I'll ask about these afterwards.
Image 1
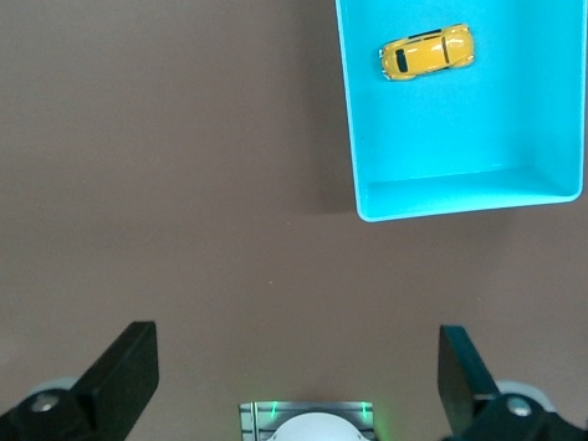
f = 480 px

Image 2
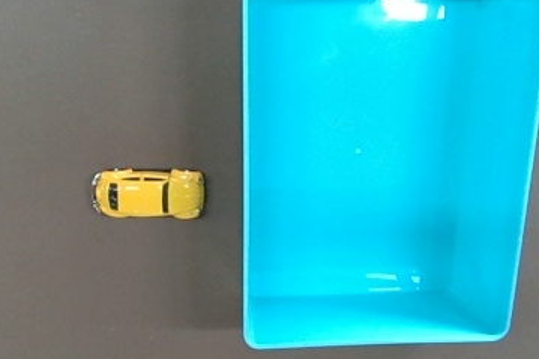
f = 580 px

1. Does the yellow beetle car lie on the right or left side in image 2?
left
